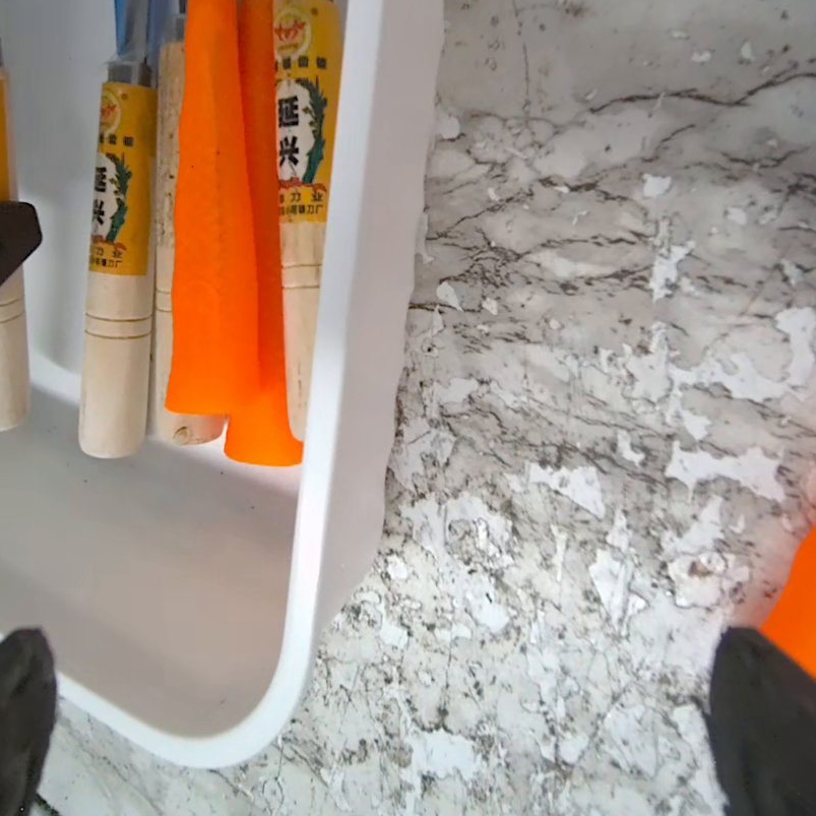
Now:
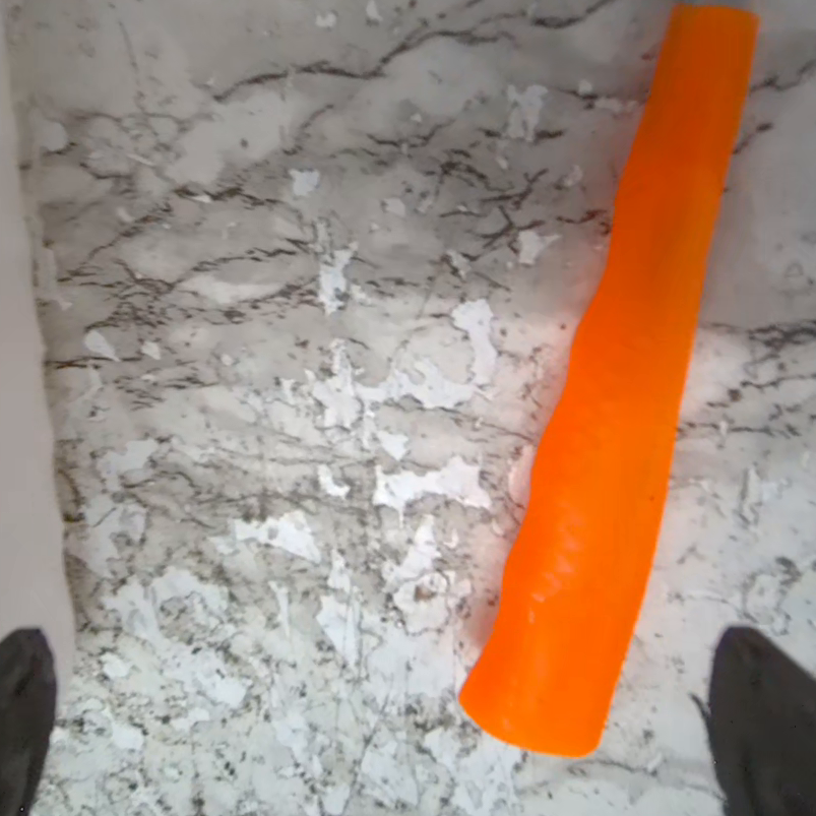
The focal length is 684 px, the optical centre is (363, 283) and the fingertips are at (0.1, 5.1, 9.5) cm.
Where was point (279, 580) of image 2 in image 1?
[561, 526]
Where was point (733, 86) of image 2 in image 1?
out of view
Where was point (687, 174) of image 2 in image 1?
out of view
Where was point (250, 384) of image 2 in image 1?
[570, 348]
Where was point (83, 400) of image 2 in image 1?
[424, 338]
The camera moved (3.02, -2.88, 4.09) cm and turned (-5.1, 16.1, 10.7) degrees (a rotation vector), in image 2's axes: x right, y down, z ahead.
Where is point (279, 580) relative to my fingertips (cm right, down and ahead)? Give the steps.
Same point in image 1: (561, 526)
Lens distortion: small
Corrected for the turn = (561, 526) rotated by (5.1, -16.1, -10.7) degrees = (395, 429)
Parallax in y = 429 - 580 = -151 px
Pixels from centre = 429 - 283 = 146 px
Depth = (focal length · move down - pixels from centre · move ahead) / parallax = (684 · (-2.88) - 146 · 4.09) / (-151) = (-1969.92 - 597.14) / (-151) = -2567.06 / (-151) = 17.0 cm
Right of the camera ≈ -2.1 cm
Down from the camera ≈ 6.9 cm
From the fingertips = (right, down, depth) - fingertips = (-2.1, 6.9, 17.0) - (0.1, 5.1, 9.5) = (-2.2, 1.8, 7.5) cm
Would the fingertips close on that exact spot? no
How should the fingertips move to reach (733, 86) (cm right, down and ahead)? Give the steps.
Same point in image 1: out of view, so can't triangulate
Depth ≈ 12.2 cm
Right of the camera ≈ 6.6 cm
Down from the camera ≈ -3.3 cm
From the fingertips = (right, down, depth) - fingertips = (6.6, -3.3, 12.2) - (0.1, 5.1, 9.5) = (6.5, -8.4, 2.7) cm
Would the fingertips close on that exact spot? no
